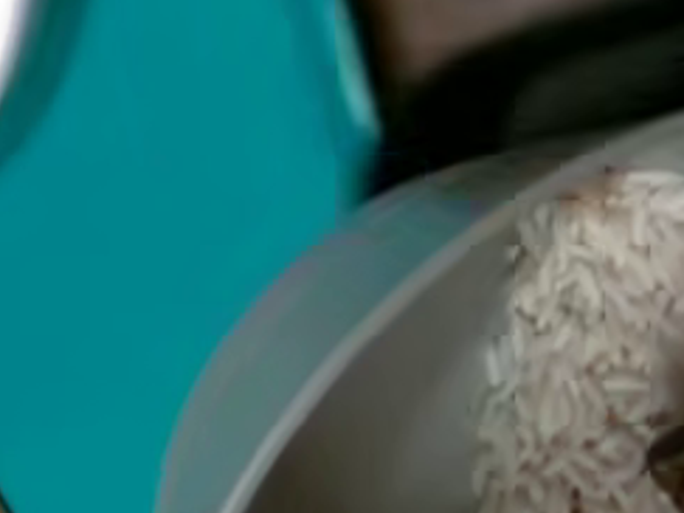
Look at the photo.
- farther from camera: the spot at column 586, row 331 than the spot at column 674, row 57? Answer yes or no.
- no
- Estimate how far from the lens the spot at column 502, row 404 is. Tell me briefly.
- Roughly 12.8 cm.
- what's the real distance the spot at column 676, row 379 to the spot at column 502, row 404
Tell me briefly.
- Around 2.2 cm, point to point.
